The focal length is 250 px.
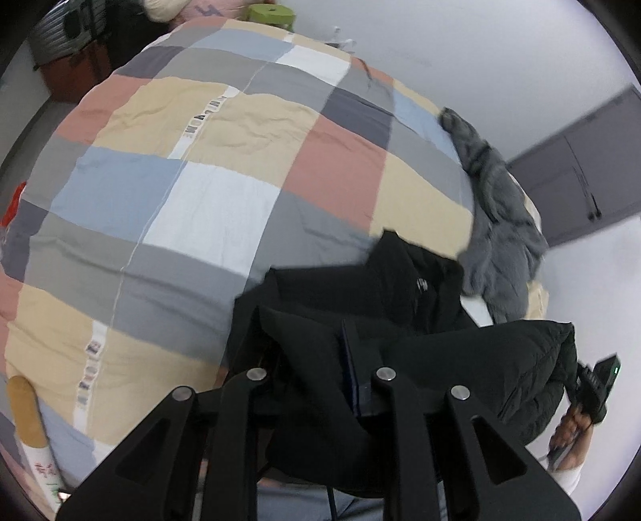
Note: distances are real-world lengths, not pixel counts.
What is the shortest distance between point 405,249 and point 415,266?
0.129 feet

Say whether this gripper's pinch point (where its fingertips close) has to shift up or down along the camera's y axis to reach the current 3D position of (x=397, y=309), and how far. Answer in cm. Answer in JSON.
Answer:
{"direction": "down", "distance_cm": 3.9}

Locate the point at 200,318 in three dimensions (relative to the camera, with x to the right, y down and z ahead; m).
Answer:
(-0.165, 0.076, 0.315)

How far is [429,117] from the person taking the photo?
639 mm

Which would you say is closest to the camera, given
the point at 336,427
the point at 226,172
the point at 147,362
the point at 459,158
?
the point at 336,427

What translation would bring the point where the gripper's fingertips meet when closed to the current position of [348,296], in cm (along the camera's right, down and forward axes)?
(4.5, 1.2, 22.7)

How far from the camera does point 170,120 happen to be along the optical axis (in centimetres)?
35.2

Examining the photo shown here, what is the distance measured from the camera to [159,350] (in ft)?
0.933

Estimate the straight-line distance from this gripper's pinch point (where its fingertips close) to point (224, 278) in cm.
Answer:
24.8

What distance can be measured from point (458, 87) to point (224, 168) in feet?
5.722

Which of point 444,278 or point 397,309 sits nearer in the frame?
point 397,309

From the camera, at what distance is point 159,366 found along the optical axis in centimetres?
27.8

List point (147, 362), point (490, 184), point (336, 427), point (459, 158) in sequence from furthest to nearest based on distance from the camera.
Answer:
point (459, 158)
point (490, 184)
point (147, 362)
point (336, 427)

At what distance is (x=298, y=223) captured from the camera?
1.318ft

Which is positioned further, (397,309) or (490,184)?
(490,184)

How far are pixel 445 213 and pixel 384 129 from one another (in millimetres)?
260

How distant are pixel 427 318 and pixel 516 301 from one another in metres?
0.345

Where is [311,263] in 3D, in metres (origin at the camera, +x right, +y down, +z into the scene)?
(-0.010, -0.002, 0.394)

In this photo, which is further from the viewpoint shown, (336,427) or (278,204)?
(278,204)

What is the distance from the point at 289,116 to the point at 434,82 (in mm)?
1498

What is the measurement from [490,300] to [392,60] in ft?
5.201

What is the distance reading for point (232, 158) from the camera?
38.4cm

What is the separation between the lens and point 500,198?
56.2cm

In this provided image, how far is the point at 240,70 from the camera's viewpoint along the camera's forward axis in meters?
0.429

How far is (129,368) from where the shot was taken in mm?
260

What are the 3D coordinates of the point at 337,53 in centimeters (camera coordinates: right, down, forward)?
(6.2, -66.3, 56.5)

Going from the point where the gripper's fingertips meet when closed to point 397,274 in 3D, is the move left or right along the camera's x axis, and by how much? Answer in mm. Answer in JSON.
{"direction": "right", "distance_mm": 132}
